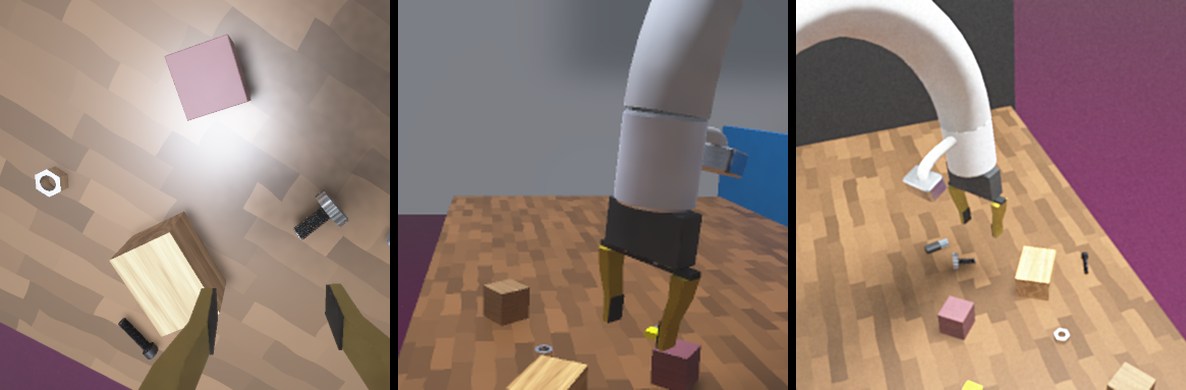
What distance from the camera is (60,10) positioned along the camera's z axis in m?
0.226

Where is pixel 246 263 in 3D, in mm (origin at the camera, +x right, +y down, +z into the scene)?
(47, 57, 256)

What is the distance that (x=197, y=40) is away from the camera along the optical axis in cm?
20.9

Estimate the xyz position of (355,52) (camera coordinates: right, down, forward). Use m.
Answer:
(0.110, -0.097, 0.186)

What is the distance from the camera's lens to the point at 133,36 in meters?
0.219

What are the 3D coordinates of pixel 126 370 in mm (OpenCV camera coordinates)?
(-59, 167, 323)

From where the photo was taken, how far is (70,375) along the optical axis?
4.890 feet

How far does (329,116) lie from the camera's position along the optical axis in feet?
0.667

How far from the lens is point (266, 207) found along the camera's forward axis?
237 mm

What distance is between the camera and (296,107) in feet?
0.679

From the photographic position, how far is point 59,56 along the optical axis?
0.776 ft

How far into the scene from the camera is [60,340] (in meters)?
0.327
